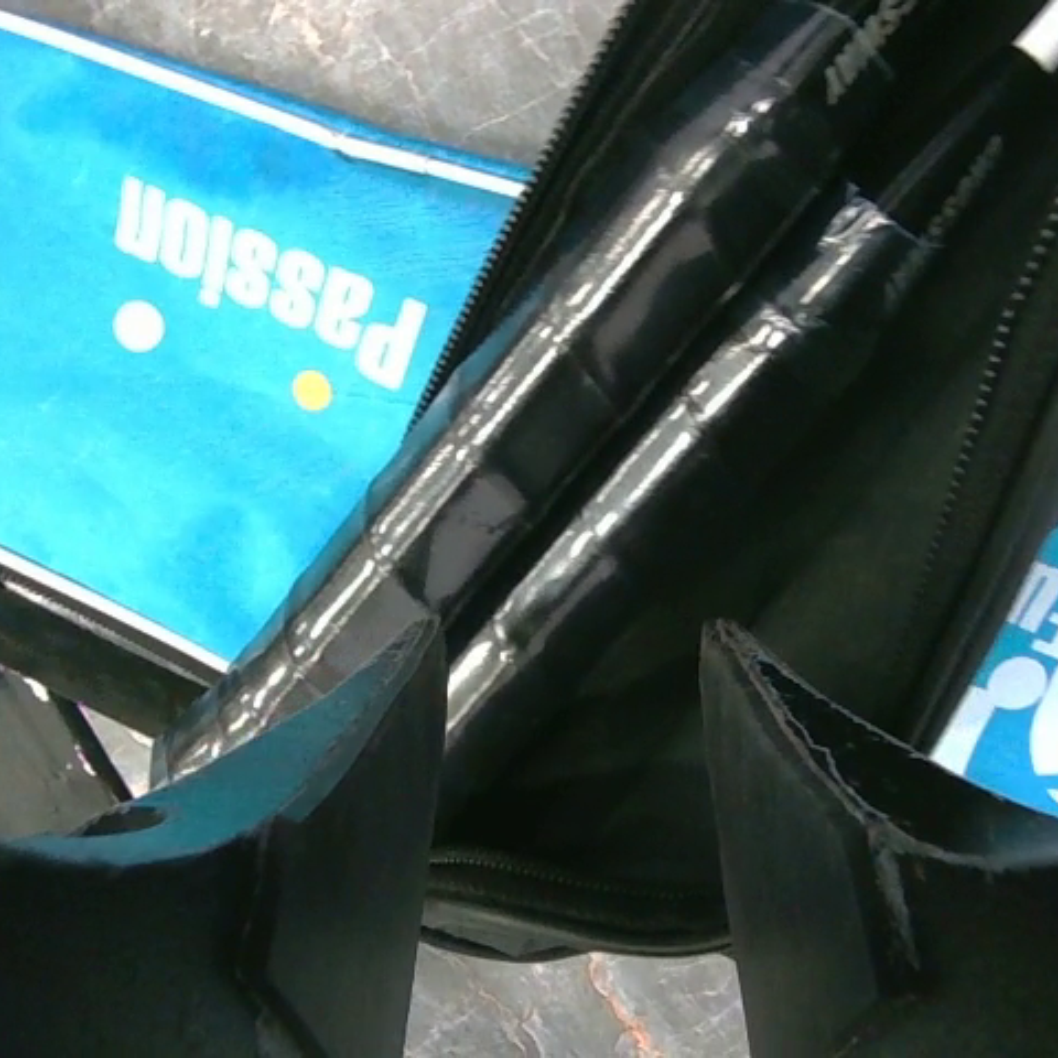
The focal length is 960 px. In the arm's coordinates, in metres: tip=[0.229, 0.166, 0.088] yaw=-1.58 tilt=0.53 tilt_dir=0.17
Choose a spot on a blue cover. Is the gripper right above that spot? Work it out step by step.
Blue cover: at (65, 285)
Where the gripper would land: (576, 626)
Gap right in the picture ≈ -0.112 m
Gap up in the picture ≈ 0.047 m
Picture right, in the arm's axes = (cos(yaw), sin(yaw)) = (cos(-1.58), sin(-1.58)) = (-0.009, -1.000)
Picture up, in the arm's axes = (-sin(yaw), cos(yaw)) = (1.000, -0.009)
Move = gap right × picture right + gap up × picture up = -0.112 × (-0.009, -1.000) + 0.047 × (1.000, -0.009) = (0.048, 0.112) m
Goal = tip + move = (0.229, 0.166) + (0.048, 0.112) = (0.277, 0.278) m
Length of the move = √(0.048² + 0.112²) = 0.122 m
Lined up (within 0.02 m)? 0.122 ≥ 0.02, so no
